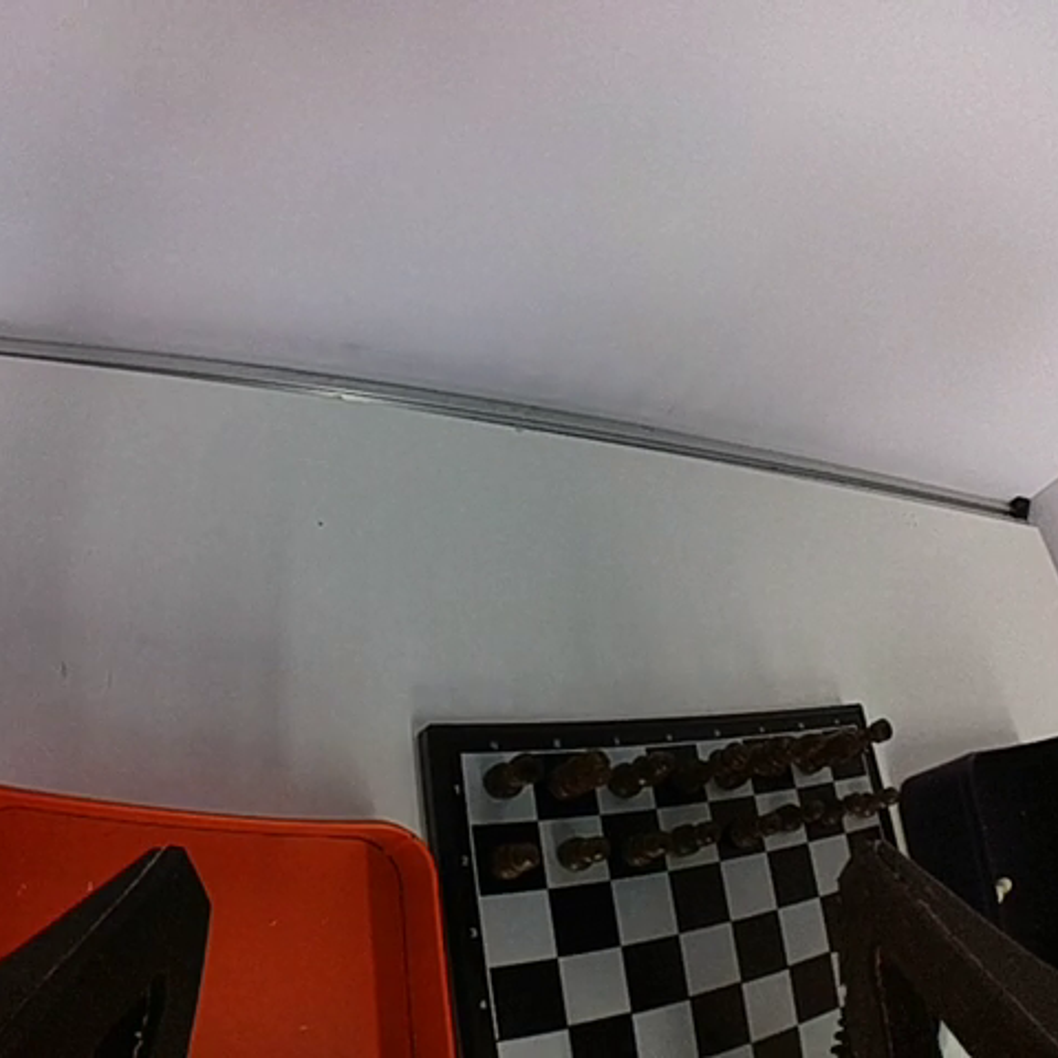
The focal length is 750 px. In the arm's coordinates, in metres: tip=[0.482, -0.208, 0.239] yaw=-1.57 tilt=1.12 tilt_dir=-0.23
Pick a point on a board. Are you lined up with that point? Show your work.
Board: at (651, 915)
Spot straight below the gripper: (286, 948)
Error right in the picture ≈ 0.161 m
Error up in the picture ≈ 0.022 m
Picture right, in the arm's axes = (cos(yaw), sin(yaw)) = (cos(-1.57), sin(-1.57)) = (0.001, -1.000)
Picture up, in the arm's axes = (-sin(yaw), cos(yaw)) = (1.000, 0.001)
Move = error right × picture right + error up × picture up = 0.161 × (0.001, -1.000) + 0.022 × (1.000, 0.001) = (0.022, -0.161) m
New position = tip + move = (0.482, -0.208) + (0.022, -0.161) = (0.504, -0.369) m
Length of the move = √(0.022² + (-0.161)²) = 0.162 m
Lined up (within 0.02 m)? 0.162 ≥ 0.02, so no
